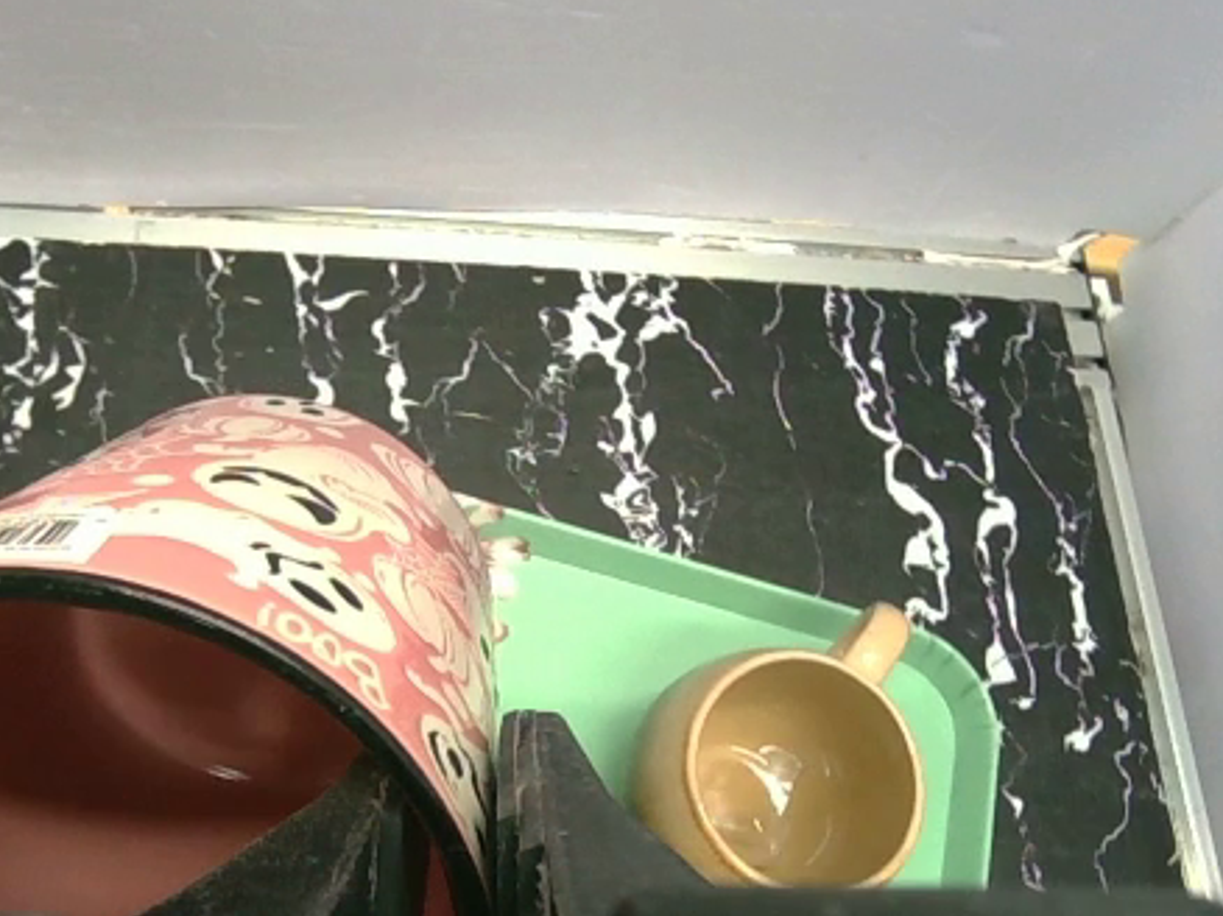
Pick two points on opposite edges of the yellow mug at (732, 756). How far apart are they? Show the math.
Real span: about 9.5 cm
Opposite edges: (635, 765), (910, 741)
Span in pixels = sqrt((910 - 635)^2 + (765 - 741)^2) = 276 px
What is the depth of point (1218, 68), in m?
0.478
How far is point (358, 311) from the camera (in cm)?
49.9
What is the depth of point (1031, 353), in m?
0.556
